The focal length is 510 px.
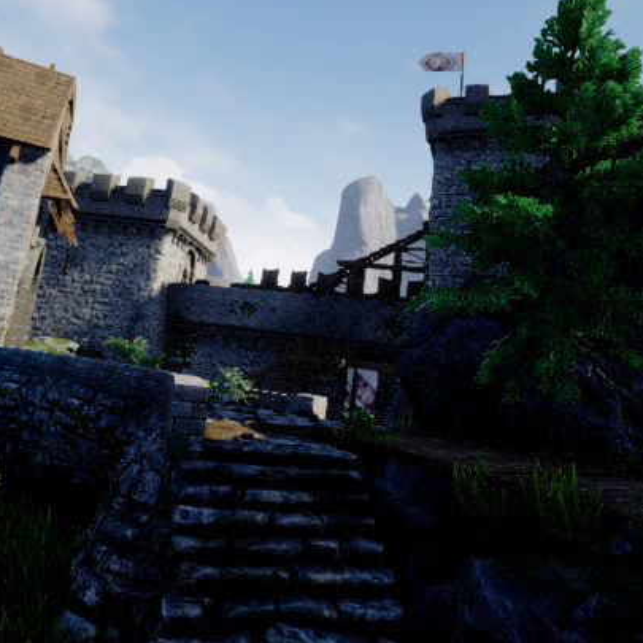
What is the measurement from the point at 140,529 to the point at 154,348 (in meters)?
29.3

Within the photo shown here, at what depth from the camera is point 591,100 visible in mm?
8239

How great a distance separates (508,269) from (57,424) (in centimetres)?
964

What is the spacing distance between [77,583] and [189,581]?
1.53 metres

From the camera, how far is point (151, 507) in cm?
588

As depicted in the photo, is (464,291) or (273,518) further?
(464,291)

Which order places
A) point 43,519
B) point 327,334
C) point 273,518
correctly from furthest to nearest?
point 327,334 → point 43,519 → point 273,518

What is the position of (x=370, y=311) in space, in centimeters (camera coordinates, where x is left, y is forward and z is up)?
(-310, 3203, 74)

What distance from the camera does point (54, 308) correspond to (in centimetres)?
3434

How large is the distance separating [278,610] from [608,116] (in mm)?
8891

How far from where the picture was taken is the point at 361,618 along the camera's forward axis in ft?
16.9

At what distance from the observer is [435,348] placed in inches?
402

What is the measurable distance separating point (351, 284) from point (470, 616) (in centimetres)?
2973

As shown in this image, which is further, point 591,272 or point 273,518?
point 591,272

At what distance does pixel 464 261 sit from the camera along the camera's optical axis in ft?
94.3

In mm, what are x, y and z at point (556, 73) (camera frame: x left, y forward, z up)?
(-4661, 9433, 4904)

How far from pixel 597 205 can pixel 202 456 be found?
25.3ft

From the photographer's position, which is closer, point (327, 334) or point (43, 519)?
point (43, 519)

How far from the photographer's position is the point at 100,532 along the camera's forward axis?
19.4 ft

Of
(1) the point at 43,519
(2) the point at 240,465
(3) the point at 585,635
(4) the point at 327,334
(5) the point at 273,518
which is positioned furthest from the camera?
(4) the point at 327,334

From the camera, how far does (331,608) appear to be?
511cm

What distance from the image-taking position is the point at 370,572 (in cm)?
560

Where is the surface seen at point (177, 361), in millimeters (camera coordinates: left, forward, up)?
(9802, 35321, -2499)
